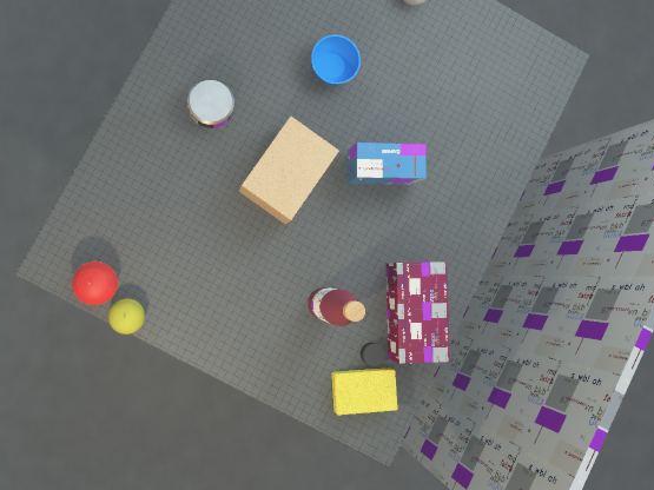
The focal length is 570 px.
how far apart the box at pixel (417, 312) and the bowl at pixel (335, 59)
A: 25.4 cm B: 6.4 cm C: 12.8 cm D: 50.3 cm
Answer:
D
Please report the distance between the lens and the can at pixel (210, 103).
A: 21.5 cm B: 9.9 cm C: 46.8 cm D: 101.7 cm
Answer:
D
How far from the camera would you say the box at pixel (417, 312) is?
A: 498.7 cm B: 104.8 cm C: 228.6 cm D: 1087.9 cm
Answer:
B
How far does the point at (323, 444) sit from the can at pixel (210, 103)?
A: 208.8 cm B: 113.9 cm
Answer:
B
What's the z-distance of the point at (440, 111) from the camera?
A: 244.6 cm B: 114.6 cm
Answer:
B
